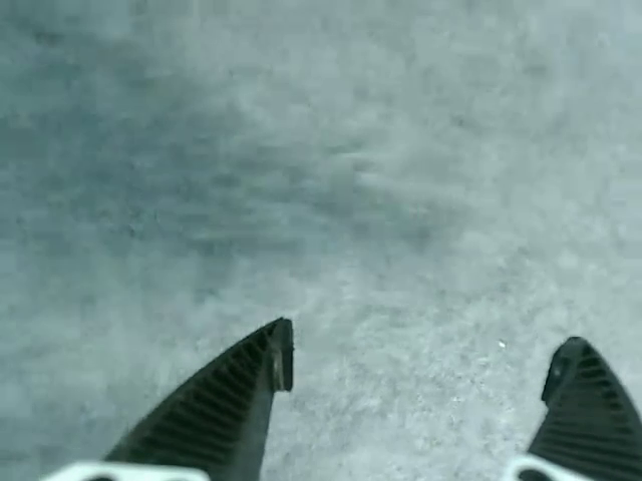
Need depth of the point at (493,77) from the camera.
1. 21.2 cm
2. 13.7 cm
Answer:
2
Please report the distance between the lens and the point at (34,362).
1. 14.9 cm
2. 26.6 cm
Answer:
1
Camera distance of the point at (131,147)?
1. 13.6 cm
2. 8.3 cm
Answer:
1
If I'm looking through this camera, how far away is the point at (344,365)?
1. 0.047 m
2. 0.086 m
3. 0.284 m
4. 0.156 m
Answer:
4
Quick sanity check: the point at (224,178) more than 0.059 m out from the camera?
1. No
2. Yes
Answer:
2
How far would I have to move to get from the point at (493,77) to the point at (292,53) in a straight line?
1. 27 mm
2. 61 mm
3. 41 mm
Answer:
2
